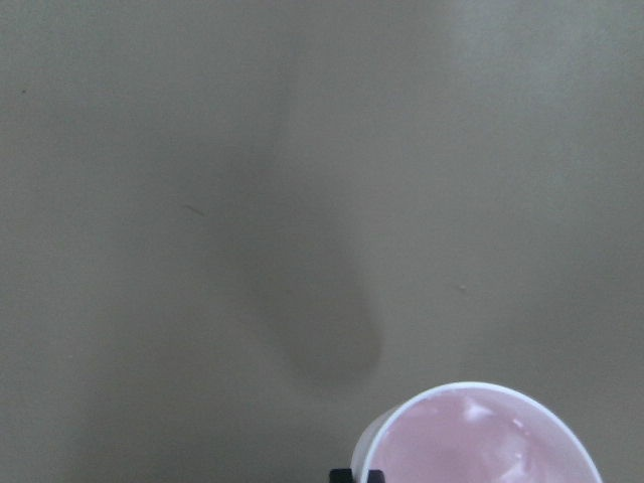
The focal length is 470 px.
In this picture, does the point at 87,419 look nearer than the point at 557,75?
Yes

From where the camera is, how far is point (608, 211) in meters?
0.317

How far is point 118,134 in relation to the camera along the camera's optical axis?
0.298m

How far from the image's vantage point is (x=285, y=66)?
308mm

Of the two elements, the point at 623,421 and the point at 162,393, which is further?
the point at 623,421

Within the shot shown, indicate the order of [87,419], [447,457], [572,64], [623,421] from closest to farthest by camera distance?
[447,457] < [87,419] < [623,421] < [572,64]

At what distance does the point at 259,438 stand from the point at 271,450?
0.034 feet

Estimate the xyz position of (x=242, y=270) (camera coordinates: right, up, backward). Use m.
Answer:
(-0.050, -0.016, -0.293)

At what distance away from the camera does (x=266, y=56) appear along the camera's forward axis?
1.011ft

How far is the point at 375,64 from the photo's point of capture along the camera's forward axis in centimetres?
31.2

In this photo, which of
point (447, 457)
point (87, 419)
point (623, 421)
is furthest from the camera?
point (623, 421)

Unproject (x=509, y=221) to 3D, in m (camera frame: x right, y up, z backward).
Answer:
(0.124, 0.015, -0.310)

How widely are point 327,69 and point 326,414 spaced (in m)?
0.222

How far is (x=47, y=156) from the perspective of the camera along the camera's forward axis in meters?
0.294

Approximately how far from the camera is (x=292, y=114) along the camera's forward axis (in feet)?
1.004

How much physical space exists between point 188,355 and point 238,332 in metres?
0.033

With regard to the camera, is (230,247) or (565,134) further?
(565,134)

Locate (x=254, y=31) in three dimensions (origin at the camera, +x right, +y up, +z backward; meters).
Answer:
(-0.045, 0.141, -0.309)

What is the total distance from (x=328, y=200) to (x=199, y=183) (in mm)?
83

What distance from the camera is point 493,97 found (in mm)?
317

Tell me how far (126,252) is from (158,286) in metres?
0.029

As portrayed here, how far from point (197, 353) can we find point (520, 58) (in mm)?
290

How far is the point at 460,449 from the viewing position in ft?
0.777
